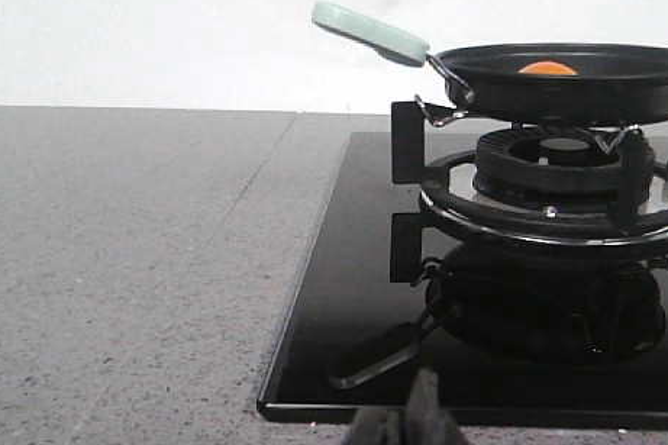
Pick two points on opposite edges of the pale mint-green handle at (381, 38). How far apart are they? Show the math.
Actual size: about 6.3 cm
Endpoints: (314, 10), (427, 58)
Apparent size = sqrt((427 - 314)^2 + (58 - 10)^2) = 123 px
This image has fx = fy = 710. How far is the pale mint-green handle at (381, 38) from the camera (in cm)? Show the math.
Distance from the camera = focal length * actual size / apparent size = 710 * 6.3 / 123 = 36.4 cm
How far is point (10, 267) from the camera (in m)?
0.36
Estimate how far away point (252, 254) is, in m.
0.38
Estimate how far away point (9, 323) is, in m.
0.31
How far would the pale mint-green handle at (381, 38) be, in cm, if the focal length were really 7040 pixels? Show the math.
Distance from the camera = focal length * actual size / apparent size = 7040 * 6.3 / 123 = 360.6 cm
